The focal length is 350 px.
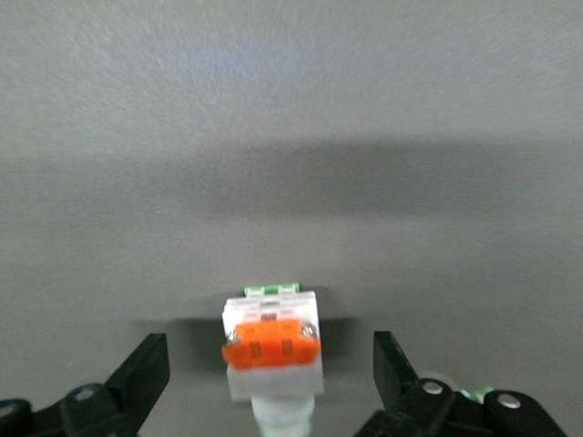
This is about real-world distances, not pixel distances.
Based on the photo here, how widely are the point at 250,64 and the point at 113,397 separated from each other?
0.122 meters

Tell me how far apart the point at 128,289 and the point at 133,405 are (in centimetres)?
5.2

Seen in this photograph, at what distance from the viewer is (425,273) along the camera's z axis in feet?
0.502

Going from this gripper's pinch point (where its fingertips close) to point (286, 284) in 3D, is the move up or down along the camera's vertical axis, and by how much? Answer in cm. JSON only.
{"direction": "up", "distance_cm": 3.5}

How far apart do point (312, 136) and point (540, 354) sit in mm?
148

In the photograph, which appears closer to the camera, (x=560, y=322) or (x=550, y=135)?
(x=550, y=135)

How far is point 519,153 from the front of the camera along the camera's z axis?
138 millimetres

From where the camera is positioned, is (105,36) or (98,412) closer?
(98,412)

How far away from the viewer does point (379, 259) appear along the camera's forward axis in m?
0.151

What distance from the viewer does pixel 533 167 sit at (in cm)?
13.9

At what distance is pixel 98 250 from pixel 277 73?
0.104m

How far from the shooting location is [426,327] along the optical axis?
0.528 ft

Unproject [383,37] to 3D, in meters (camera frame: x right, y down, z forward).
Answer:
(0.032, -0.066, 0.125)

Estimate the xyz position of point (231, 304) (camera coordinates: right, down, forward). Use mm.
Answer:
(-25, 33, 143)

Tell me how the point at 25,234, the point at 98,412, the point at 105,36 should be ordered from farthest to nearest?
the point at 25,234
the point at 105,36
the point at 98,412

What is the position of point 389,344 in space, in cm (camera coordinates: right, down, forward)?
(3.6, 4.7, 13.5)

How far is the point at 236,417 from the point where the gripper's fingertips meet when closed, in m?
0.043

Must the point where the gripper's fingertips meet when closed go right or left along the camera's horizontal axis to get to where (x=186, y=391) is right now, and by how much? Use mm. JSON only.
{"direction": "left", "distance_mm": 43}

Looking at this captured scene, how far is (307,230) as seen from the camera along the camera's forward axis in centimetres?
14.7

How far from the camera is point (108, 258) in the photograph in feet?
0.494

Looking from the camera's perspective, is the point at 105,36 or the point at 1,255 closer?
the point at 105,36

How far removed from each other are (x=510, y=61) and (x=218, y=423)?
8.10 inches

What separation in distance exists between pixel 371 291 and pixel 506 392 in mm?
65

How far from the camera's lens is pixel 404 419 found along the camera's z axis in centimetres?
8.6

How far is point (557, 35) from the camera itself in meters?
0.125

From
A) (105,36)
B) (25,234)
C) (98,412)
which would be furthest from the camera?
(25,234)

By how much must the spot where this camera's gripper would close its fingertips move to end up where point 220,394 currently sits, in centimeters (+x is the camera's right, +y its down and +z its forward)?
(-2.6, 2.2, 0.8)
